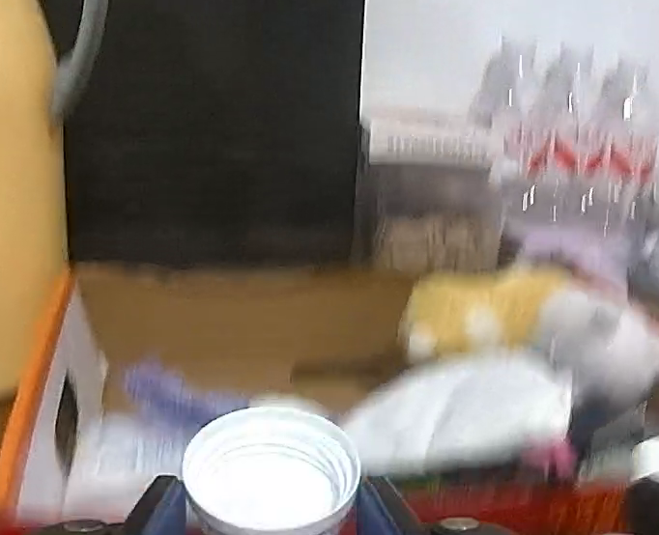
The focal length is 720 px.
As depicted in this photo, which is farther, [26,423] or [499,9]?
[499,9]

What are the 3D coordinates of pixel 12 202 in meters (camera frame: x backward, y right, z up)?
(-0.372, -0.175, 0.038)

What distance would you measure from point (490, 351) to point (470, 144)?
0.20m

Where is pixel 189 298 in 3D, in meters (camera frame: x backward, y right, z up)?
(-0.415, -0.081, -0.018)

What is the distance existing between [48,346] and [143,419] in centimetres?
5.7

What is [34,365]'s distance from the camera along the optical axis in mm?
278

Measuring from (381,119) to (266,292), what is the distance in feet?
0.59

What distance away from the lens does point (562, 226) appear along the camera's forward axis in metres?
0.65

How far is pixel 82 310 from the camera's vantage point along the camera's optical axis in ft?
1.30

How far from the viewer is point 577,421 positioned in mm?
289

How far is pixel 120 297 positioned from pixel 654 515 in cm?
32.0

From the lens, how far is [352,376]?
449 millimetres

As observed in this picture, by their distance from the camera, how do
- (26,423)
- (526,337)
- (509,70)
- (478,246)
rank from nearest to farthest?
(26,423)
(526,337)
(478,246)
(509,70)

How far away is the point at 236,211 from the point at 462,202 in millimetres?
173

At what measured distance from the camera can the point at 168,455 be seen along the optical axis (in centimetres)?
26.3

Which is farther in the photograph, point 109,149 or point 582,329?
point 109,149

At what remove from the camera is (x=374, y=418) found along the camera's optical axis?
310 millimetres

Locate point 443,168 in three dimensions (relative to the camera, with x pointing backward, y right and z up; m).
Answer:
(-0.519, 0.083, 0.072)

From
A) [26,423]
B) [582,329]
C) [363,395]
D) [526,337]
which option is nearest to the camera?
[26,423]

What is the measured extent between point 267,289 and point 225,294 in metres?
0.03

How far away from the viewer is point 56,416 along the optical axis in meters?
0.28

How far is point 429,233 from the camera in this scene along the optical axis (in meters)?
0.55

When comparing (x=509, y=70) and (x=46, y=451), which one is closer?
(x=46, y=451)
